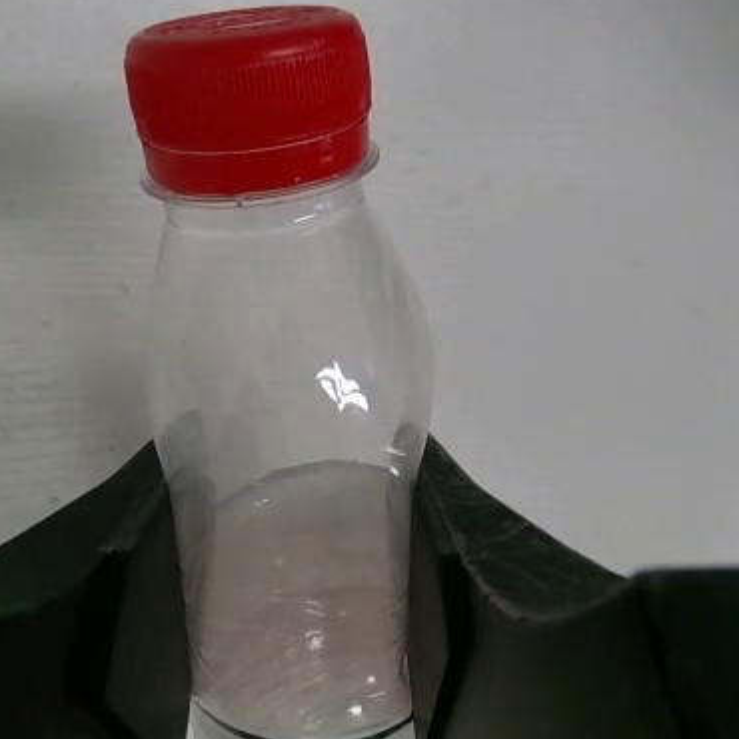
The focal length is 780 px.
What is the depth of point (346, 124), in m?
0.097
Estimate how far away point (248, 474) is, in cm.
11.8
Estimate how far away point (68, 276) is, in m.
0.201
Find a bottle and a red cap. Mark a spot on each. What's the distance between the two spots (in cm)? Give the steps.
Bottle: at (280, 440), depth ≈ 11.5 cm
Red cap: at (250, 82), depth ≈ 9.1 cm
Difference across the image ≈ 4.4 cm
Depth difference = 11.5 - 9.1 = 2.4 cm
Straight-line distance = sqrt(difference across the image^2 + depth difference^2) = sqrt(4.4^2 + 2.4^2) = 5.0 cm
